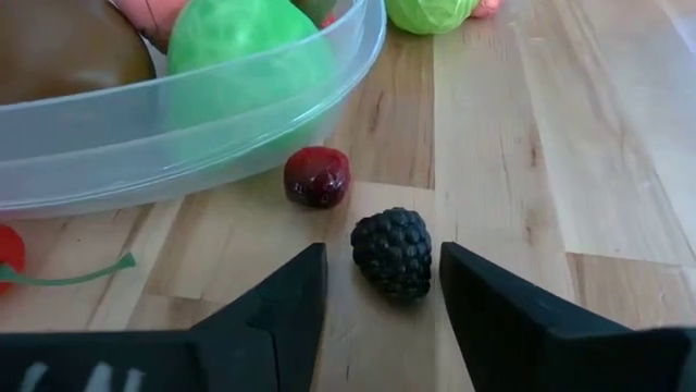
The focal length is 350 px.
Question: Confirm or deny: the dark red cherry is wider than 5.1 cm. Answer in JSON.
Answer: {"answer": false}

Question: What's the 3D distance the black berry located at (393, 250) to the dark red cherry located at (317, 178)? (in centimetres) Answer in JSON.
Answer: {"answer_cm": 3.4}

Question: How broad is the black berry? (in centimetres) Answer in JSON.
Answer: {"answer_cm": 2.3}

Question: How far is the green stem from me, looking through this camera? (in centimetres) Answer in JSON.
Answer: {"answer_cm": 10.4}

